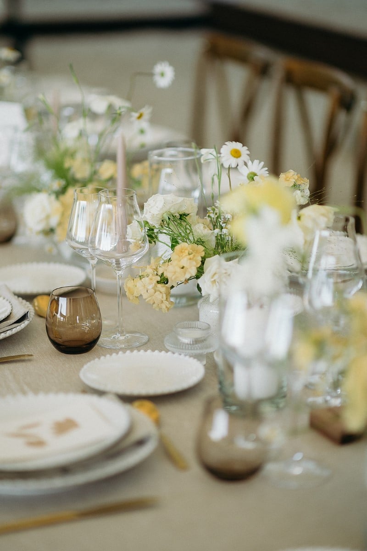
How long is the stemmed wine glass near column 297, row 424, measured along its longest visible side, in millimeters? About 203 mm.
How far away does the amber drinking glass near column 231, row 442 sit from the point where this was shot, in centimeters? Depth: 112.5 cm.
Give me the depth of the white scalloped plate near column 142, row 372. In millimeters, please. It's 1397 mm away.
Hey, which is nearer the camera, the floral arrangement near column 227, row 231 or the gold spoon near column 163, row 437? The gold spoon sits closer.
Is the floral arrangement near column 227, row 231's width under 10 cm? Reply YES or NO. NO.
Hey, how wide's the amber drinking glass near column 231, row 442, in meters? About 0.081 m across.
